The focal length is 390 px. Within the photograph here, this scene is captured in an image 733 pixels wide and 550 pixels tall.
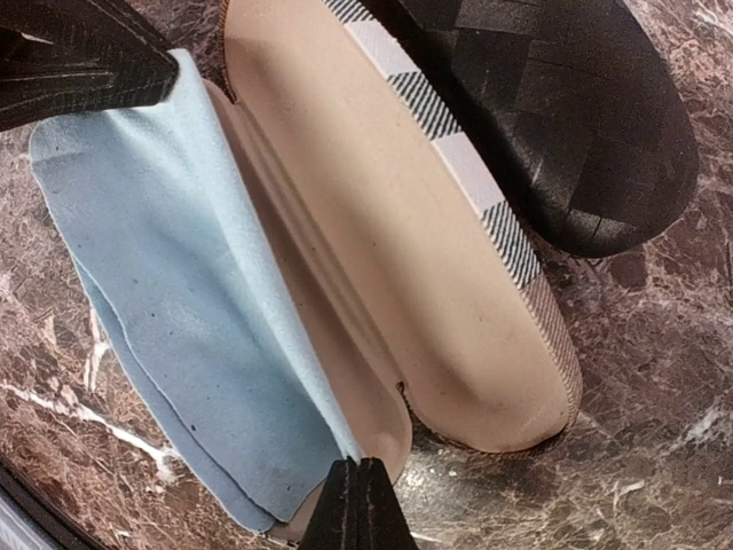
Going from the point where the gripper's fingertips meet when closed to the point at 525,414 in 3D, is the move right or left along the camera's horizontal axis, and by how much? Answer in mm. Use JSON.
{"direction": "right", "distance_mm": 39}

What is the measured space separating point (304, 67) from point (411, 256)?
54mm

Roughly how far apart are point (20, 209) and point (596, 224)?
255 millimetres

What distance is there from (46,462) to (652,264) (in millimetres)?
318

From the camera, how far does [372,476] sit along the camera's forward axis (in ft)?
0.265

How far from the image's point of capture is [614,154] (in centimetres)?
7.7

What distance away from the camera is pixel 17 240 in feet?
0.524

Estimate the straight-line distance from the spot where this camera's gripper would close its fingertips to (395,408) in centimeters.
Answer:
2.6

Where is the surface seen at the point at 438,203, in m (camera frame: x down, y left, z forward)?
(-0.014, -0.016, 0.075)

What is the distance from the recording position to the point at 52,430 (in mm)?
163

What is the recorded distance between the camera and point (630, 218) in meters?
0.080

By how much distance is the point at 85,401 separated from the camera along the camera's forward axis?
155 mm

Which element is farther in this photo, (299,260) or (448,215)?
(299,260)

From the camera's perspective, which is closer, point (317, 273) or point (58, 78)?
point (58, 78)

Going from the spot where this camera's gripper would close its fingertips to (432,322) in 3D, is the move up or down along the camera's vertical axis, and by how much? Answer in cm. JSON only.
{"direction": "up", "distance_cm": 4.0}

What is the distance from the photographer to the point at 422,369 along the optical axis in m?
0.108

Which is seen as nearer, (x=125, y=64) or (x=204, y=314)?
(x=125, y=64)

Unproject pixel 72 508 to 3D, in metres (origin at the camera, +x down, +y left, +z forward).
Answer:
(0.141, 0.172, 0.167)

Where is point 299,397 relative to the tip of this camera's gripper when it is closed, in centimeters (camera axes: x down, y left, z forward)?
(-1.8, 1.6, 1.2)

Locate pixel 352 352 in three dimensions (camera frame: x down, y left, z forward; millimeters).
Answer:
(23, 1, 114)

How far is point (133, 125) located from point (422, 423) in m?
0.134

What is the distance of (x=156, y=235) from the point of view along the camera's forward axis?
106 mm

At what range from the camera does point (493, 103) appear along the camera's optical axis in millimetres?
87

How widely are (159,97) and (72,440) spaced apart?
182 millimetres

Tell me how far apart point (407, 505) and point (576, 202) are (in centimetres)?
11.8
